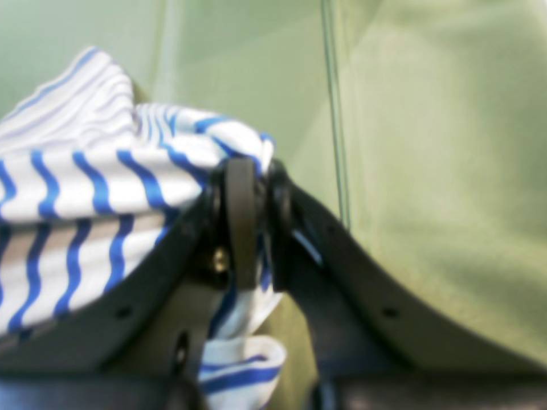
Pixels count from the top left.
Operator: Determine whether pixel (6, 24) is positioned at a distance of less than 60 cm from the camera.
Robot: yep
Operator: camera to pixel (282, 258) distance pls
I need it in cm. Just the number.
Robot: 9
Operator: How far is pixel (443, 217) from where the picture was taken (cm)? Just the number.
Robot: 19
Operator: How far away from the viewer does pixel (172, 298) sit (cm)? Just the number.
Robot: 6
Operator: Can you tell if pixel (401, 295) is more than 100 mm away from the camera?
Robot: nope
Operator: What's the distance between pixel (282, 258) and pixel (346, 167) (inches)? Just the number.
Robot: 5
